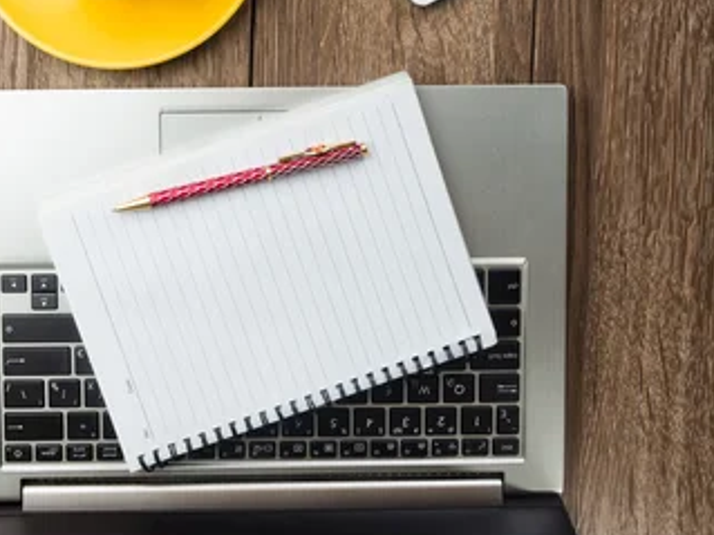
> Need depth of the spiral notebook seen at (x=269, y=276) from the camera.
809 millimeters
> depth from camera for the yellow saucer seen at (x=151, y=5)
823 millimeters
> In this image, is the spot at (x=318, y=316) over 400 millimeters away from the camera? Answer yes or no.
yes
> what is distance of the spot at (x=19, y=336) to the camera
825 millimeters
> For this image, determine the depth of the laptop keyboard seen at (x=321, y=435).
833 millimeters
